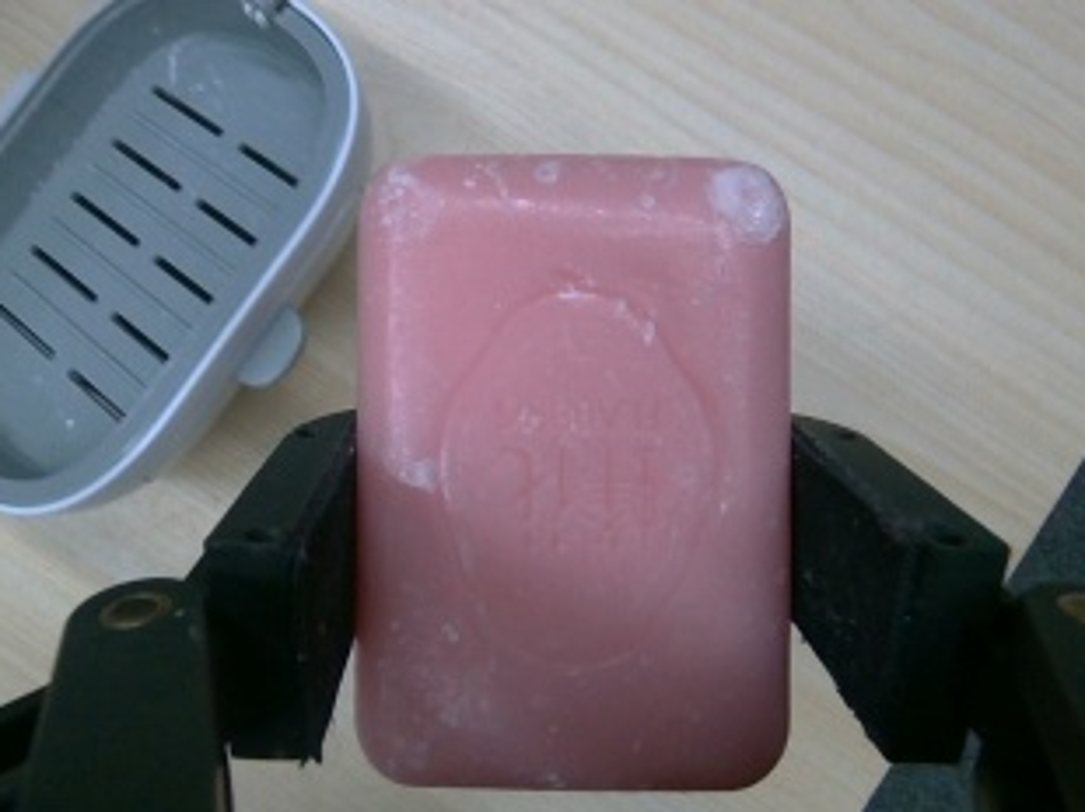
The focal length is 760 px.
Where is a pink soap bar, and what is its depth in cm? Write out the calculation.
Pixel: (572, 278)
Opposite edges: (573, 159), (573, 785)
Size in the image = 785 - 159 = 626 px
Physical size ≈ 6.8 cm
Distance = focal length · physical size / size in the image = 760 · 6.8 / 626 = 8.3 cm
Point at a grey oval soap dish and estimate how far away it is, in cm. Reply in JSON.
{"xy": [103, 260], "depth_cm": 18.7}
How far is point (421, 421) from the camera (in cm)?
8.2
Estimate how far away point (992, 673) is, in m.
0.069
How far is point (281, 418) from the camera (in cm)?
21.2
